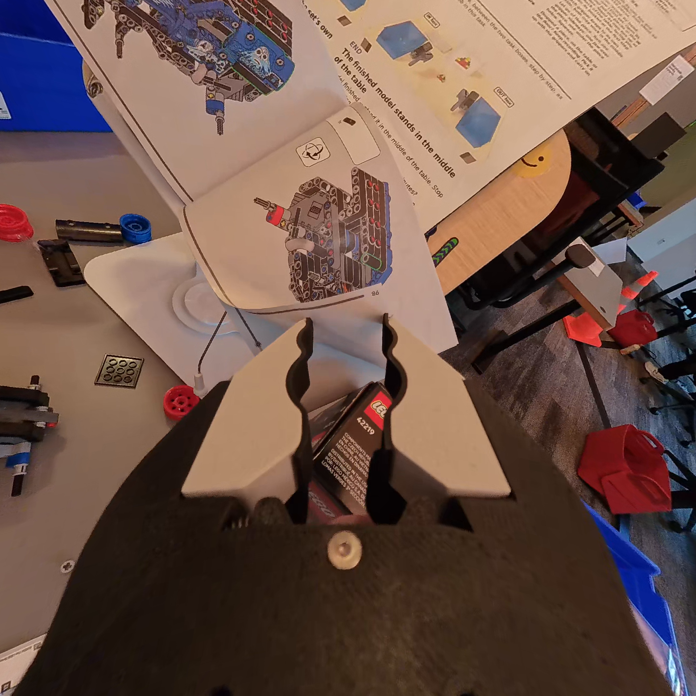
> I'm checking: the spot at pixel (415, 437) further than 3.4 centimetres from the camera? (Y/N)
Y
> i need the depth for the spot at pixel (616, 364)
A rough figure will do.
113 inches
